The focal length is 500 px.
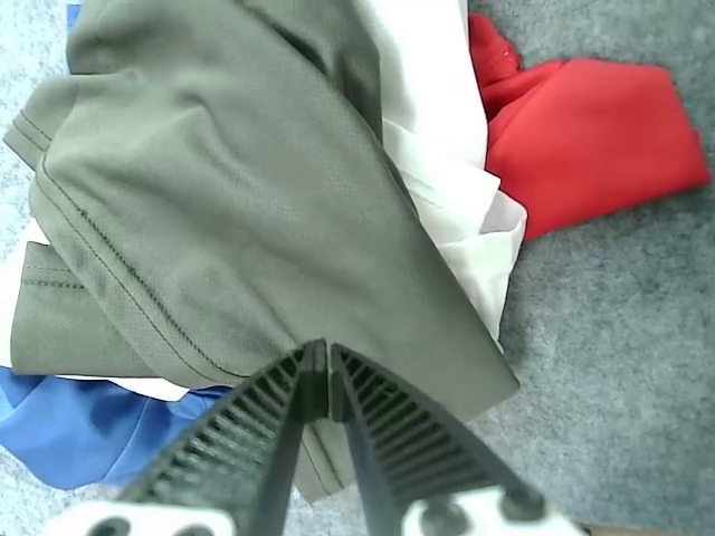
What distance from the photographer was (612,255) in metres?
0.215

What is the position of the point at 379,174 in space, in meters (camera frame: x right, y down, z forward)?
(0.007, -0.030, 0.160)

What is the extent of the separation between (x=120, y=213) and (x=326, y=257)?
0.095 meters

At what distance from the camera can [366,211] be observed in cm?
16.5

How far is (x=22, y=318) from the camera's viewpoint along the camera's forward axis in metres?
0.197

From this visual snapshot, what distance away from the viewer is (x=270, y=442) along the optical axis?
9.2 cm

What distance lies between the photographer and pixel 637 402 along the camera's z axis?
21.4cm

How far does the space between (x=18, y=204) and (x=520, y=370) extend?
0.292 m

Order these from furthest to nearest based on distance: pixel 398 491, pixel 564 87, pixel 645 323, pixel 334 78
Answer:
pixel 645 323 → pixel 564 87 → pixel 334 78 → pixel 398 491

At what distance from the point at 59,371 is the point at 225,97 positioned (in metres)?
0.125

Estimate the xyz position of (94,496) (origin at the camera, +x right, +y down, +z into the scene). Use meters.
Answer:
(-0.149, 0.130, 0.289)

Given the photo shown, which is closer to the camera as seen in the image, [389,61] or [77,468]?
[389,61]

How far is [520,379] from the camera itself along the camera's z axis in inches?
8.86

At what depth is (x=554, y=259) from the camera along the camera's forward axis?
0.221 metres

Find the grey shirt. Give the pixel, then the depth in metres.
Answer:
(225, 200), 0.184 metres

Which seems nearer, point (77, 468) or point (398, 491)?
point (398, 491)

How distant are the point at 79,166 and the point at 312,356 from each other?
0.486ft

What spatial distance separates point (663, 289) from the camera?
8.30 inches
